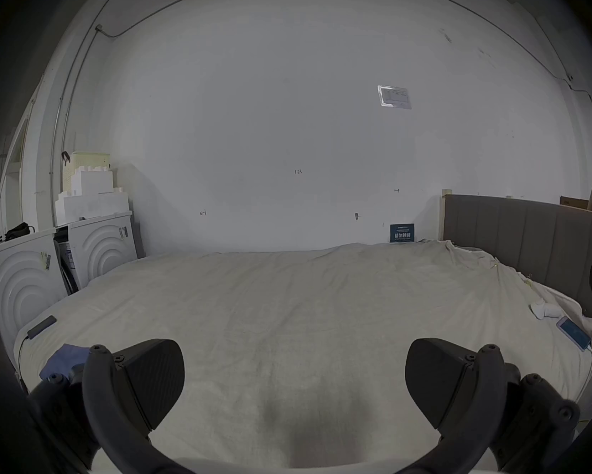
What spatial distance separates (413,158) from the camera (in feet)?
3.571

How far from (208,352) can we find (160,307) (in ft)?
0.991

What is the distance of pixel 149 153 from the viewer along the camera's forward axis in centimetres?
116.5

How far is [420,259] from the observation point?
78.5 cm

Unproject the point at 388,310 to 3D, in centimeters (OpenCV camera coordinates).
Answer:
(24.8, 19.6, 48.4)

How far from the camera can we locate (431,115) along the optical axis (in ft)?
3.317

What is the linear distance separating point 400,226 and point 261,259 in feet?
2.878

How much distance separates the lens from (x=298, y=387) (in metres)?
0.286

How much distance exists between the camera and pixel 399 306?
1.607ft

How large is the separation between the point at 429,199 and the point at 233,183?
1.262 meters

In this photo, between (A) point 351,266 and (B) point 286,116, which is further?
(B) point 286,116

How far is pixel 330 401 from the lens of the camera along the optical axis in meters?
0.253

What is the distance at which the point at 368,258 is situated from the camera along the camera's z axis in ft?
2.925

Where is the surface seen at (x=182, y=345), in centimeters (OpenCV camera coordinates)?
(-26.1, 25.0, 37.4)

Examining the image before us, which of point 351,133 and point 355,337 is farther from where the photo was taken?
point 351,133

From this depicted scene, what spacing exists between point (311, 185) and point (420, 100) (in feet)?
3.275

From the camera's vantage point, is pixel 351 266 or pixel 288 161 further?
pixel 288 161

